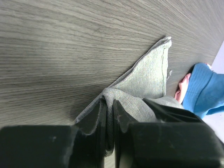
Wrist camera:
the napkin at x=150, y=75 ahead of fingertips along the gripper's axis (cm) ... 7
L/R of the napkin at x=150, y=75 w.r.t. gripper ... right
